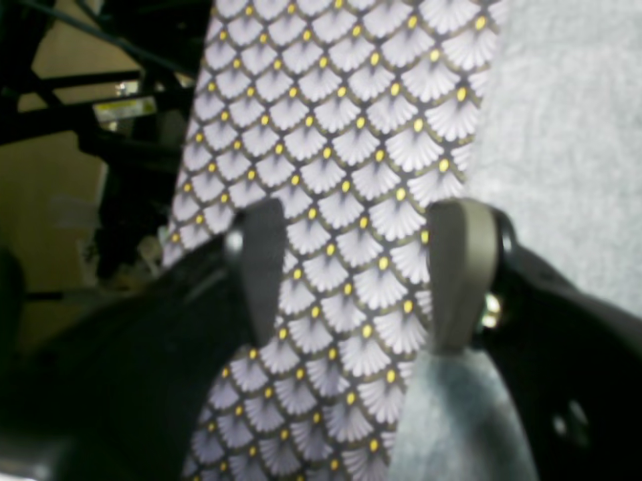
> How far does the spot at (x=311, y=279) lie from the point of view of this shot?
approx. 0.231 m
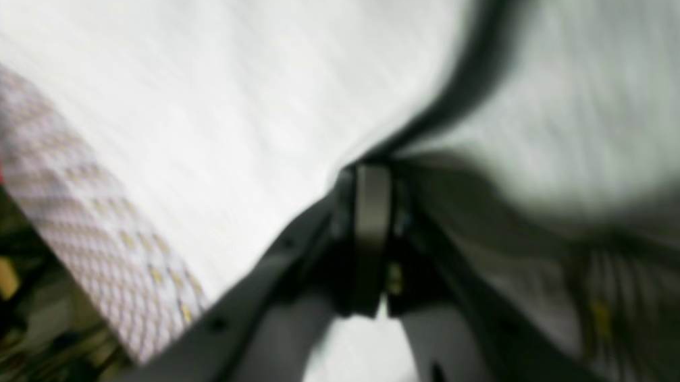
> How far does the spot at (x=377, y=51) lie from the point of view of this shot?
approx. 0.108 m
